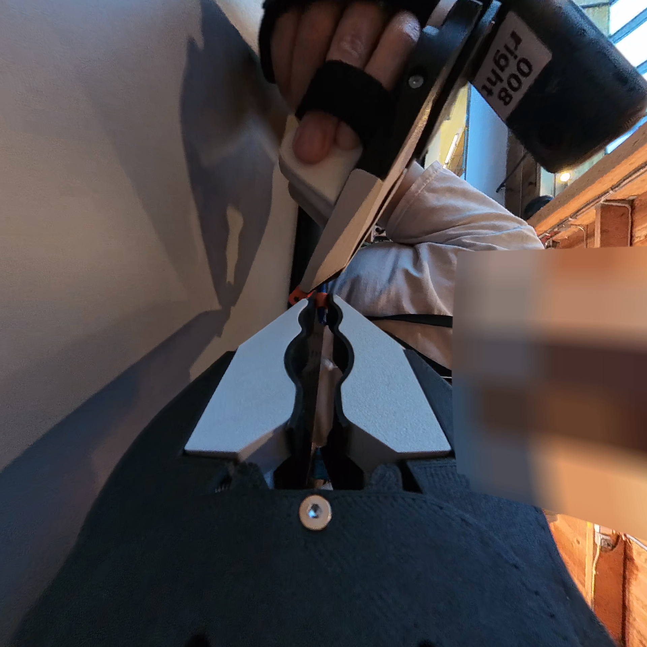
**How much distance separates the camera from pixel x=198, y=111?**
about 12.0 cm

**I'd like the distance from the camera to pixel x=535, y=202.**
about 399.0 cm

**Checking: how far is pixel x=71, y=526 from my camera right now?**
about 8.2 cm

**What's the depth to pixel x=317, y=45?**
about 13.0 cm

**Guess how far pixel x=268, y=445 is from the lens.**
about 6.8 cm

**Please report the distance between the lens and pixel x=335, y=15.**
about 12.7 cm

**Is pixel x=616, y=229 nearer than 100 cm to the camera or not? (yes/no)**
no

**How far apart are pixel x=317, y=45 and pixel x=71, y=526 in real space, point to point?**
about 21.3 cm

